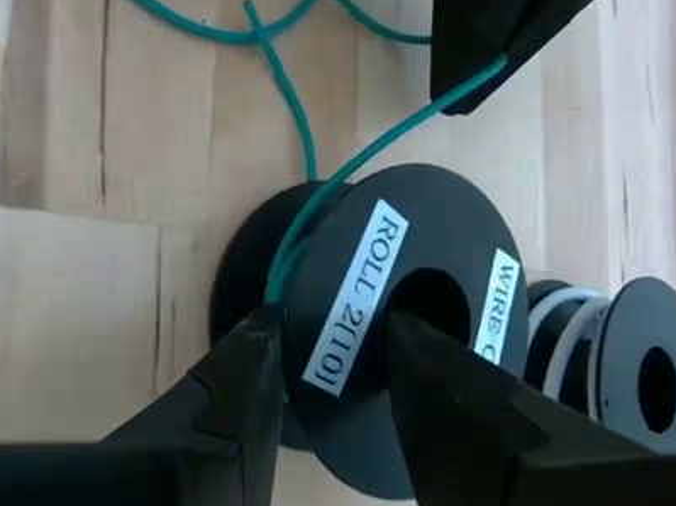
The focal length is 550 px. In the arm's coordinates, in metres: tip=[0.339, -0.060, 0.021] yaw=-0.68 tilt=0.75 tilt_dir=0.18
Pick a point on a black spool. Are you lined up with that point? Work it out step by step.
Black spool: pixel (456, 225)
Spot straight below the gripper: (338, 329)
Offset right in the image ≈ 0.024 m
Offset up in the image ≈ 0.022 m
Image right, in the arm's axes = (cos(yaw), sin(yaw)) = (cos(-0.68), sin(-0.68)) = (0.778, -0.629)
Image up, in the arm's axes = (-sin(yaw), cos(yaw)) = (0.629, 0.778)
Move = offset right * image right + offset up * image up = 0.024 * (0.778, -0.629) + 0.022 * (0.629, 0.778) = (0.033, 0.002) m
Target = tip + move = (0.339, -0.060) + (0.033, 0.002) = (0.372, -0.058) m
Distance to move = sqrt(0.033^2 + 0.002^2) = 0.033 m
Lined up (within 0.02 m)? 0.033 >= 0.02, so no
